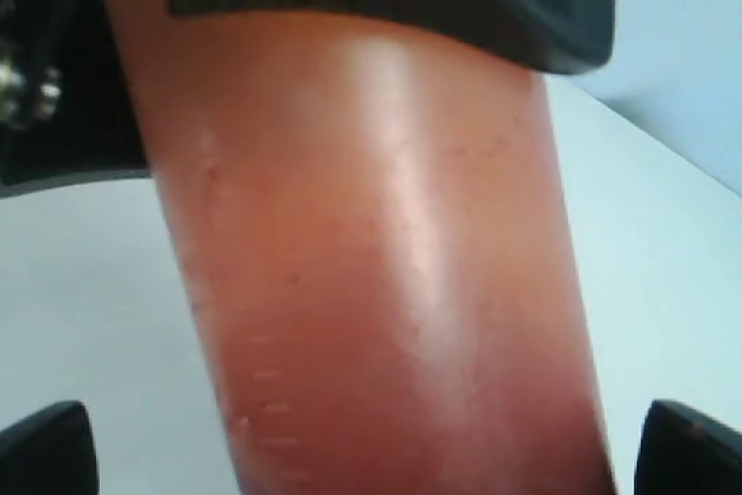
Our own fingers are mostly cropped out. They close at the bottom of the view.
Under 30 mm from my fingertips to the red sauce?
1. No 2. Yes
1
